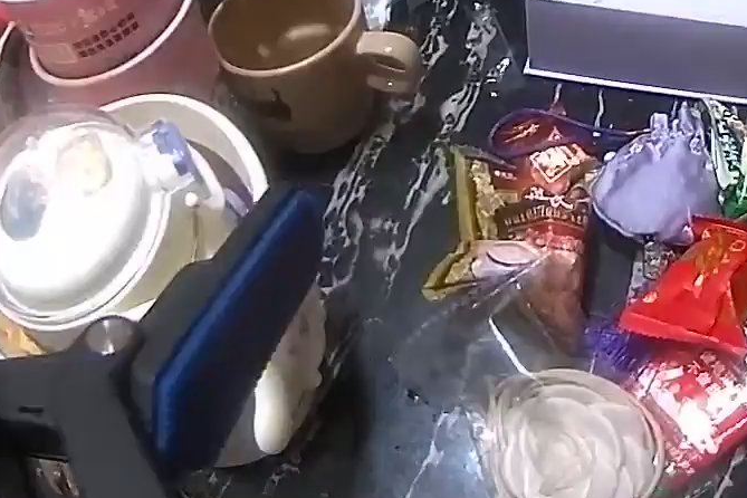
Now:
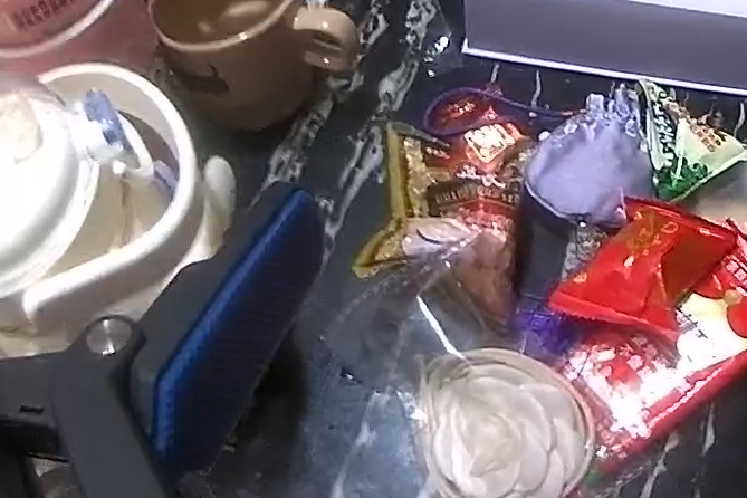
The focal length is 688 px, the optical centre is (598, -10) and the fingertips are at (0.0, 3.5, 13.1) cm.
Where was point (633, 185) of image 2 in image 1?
[699, 204]
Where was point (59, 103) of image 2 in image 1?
[128, 134]
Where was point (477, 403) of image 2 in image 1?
[547, 422]
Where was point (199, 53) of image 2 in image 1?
[262, 78]
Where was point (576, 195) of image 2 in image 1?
[644, 215]
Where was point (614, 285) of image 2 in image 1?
[683, 303]
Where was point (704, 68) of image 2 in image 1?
out of view
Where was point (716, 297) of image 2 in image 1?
out of view
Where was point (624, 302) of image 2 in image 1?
[694, 320]
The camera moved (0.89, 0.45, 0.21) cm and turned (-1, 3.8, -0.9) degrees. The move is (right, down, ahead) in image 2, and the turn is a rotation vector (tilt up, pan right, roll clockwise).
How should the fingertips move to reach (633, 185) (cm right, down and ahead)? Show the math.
In image 1: (699, 204)
Lens distortion: too large to triangulate
Estimated depth ≈ 30.4 cm
Right of the camera ≈ 1.6 cm
Down from the camera ≈ 8.9 cm
From the fingertips = (right, down, depth) - fingertips = (1.6, 8.9, 30.4) - (0.0, 3.5, 13.1) = (1.6, 5.4, 17.3) cm
Between the fingers? no
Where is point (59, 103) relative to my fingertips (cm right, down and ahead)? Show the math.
In image 1: (128, 134)
Lens distortion: large, but it has little effect on this depth
Without the rotation = (128, 134) rotated by (1, -3.8, 0.9) degrees = (57, 120)
Shift in y = 120 - 103 = 17 px
Pixels from centre = 120 - (-10) = 130 px
Depth = (focal length · move down - pixels from centre · move ahead) / shift = (688 · 0.45 - 130 · 0.21) / 17 = (309.6 - 27.3) / 17 = 282.3 / 17 = 16.6 cm
Right of the camera ≈ -17.1 cm
Down from the camera ≈ 3.6 cm
From the fingertips = (right, down, depth) - fingertips = (-17.1, 3.6, 16.6) - (0.0, 3.5, 13.1) = (-17.1, 0.1, 3.5) cm
Between the fingers? no
